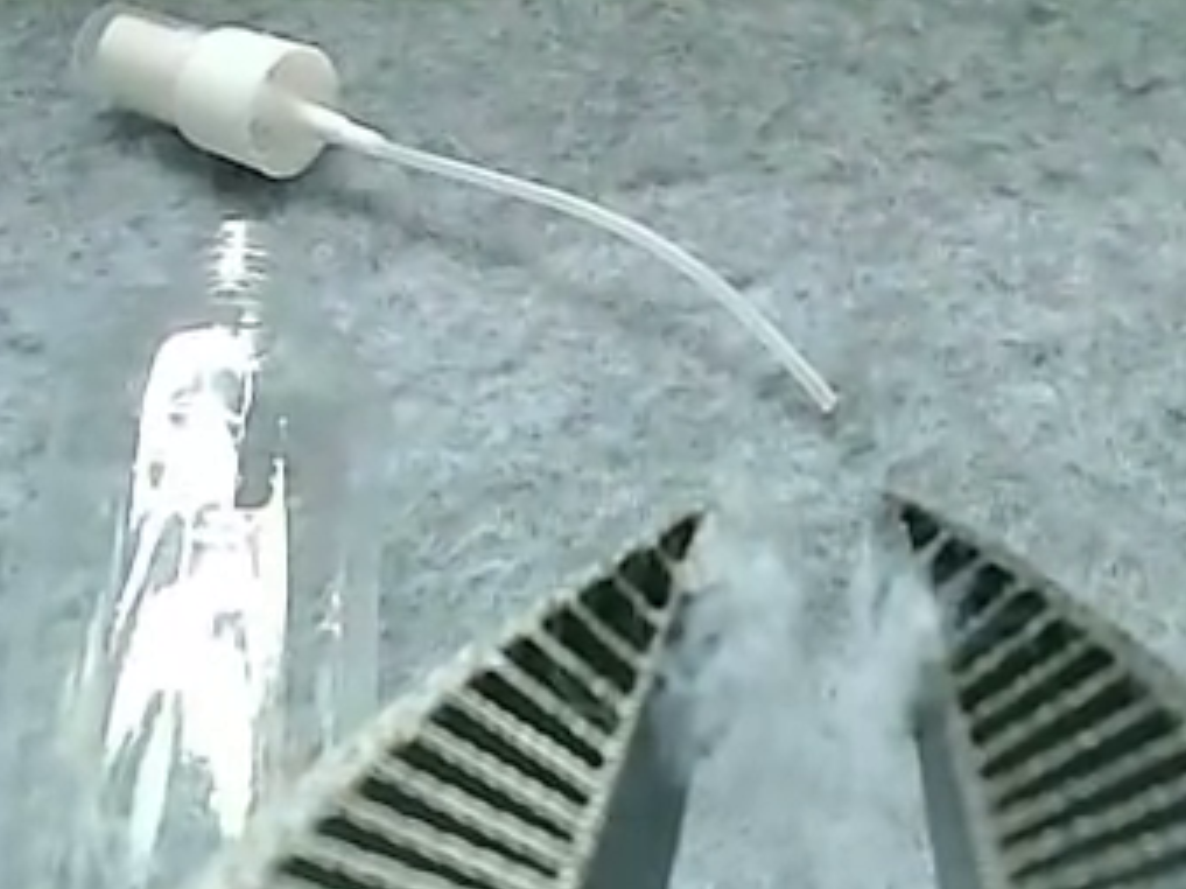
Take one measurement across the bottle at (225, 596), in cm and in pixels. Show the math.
True span ≈ 4.5 cm
Edges: (43, 596), (376, 596)
Span in the image = 376 - 43 = 333 px
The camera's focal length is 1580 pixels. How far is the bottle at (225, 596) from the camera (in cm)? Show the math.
Distance from the camera = focal length · true span / span in the image = 1580 · 4.5 / 333 = 21.4 cm
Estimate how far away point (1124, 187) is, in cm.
28.5
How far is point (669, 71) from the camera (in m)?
0.299
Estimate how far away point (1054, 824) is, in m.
0.095
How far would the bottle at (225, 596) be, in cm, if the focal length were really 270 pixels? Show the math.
Distance from the camera = focal length · true span / span in the image = 270 · 4.5 / 333 = 3.6 cm
